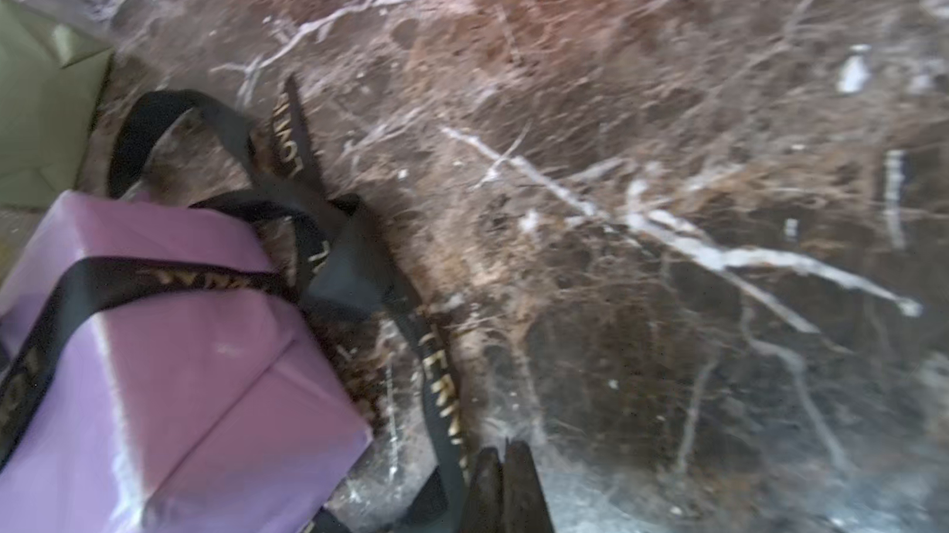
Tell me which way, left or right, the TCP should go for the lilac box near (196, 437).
That's left.
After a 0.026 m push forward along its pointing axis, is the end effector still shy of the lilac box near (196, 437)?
nope
